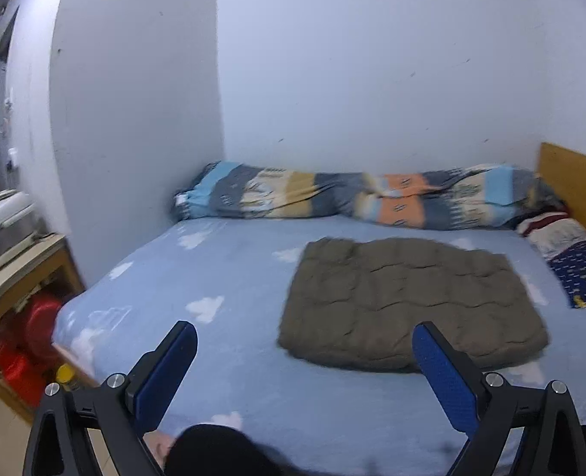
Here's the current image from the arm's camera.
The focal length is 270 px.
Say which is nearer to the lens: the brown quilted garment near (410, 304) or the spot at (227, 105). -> brown quilted garment near (410, 304)
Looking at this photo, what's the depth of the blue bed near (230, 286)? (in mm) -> 667
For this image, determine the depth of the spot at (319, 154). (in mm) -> 1420
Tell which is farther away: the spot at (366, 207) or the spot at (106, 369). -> spot at (366, 207)
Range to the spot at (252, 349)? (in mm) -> 476
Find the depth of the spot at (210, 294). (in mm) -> 636
